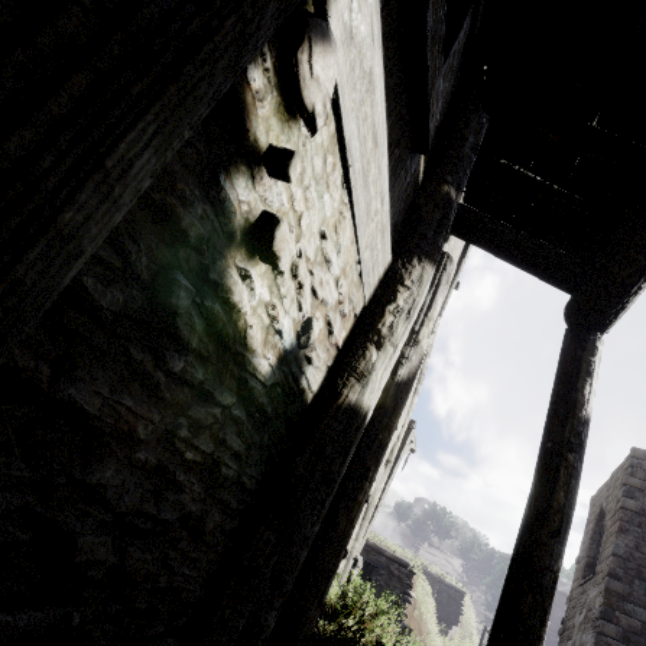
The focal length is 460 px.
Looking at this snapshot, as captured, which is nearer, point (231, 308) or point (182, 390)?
point (182, 390)

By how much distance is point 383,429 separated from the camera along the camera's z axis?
497 centimetres

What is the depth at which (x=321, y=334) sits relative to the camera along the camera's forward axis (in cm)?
263

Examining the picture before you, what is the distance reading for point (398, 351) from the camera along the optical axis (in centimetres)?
327

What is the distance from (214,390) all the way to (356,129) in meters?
1.31

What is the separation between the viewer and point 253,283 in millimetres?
1835

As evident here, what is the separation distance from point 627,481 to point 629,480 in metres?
0.08

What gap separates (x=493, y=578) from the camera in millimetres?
63975

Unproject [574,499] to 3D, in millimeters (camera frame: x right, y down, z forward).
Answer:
(2458, 1727, 4299)

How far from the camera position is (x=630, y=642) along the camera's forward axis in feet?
41.9

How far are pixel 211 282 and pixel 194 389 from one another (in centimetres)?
39

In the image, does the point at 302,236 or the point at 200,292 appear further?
the point at 302,236

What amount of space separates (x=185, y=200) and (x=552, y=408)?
184 inches

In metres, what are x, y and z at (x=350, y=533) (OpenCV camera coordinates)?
(0.27, 2.19, 4.60)

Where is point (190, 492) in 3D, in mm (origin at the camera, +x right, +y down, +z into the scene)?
(-538, 682, 1828)

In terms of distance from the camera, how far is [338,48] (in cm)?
180

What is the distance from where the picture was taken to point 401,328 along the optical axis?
3.25 meters

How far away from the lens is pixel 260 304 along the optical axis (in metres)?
1.93

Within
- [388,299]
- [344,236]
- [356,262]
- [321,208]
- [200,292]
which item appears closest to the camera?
[200,292]

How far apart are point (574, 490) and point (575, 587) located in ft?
59.8

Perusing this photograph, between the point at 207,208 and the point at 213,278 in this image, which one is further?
the point at 213,278

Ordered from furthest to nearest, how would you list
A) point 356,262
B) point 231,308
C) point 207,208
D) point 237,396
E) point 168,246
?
point 356,262
point 237,396
point 231,308
point 207,208
point 168,246

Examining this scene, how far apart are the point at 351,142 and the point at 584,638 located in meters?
18.4
